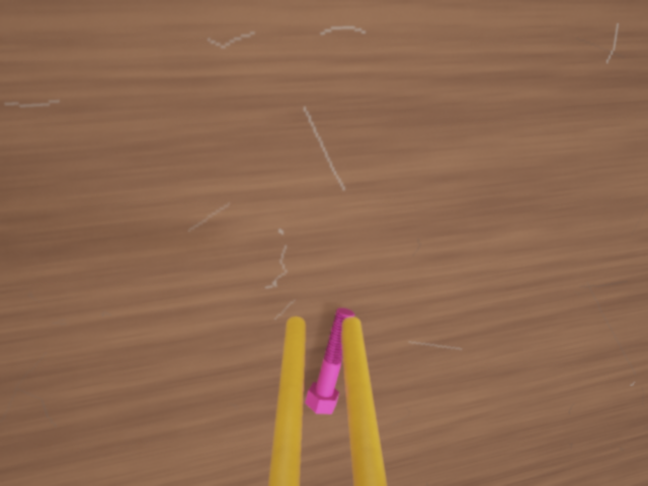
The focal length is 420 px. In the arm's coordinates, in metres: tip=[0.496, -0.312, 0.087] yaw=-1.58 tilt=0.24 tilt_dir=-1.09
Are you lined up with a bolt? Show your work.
Bolt: at (329, 369)
Where the gripper would land: (292, 262)
Gap right in the image ≈ 0.013 m
Gap up in the image ≈ -0.045 m
Image right, in the arm's axes = (cos(yaw), sin(yaw)) = (cos(-1.58), sin(-1.58)) = (-0.009, -1.000)
Image up, in the arm's axes = (-sin(yaw), cos(yaw)) = (1.000, -0.009)
Move = gap right × image right + gap up × image up = 0.013 × (-0.009, -1.000) + (-0.045) × (1.000, -0.009) = (-0.045, -0.013) m
Goal = tip + move = (0.496, -0.312) + (-0.045, -0.013) = (0.451, -0.325) m
Distance to move = √((-0.045)² + (-0.013)²) = 0.047 m
Lined up (within 0.02 m)? 0.047 ≥ 0.02, so no
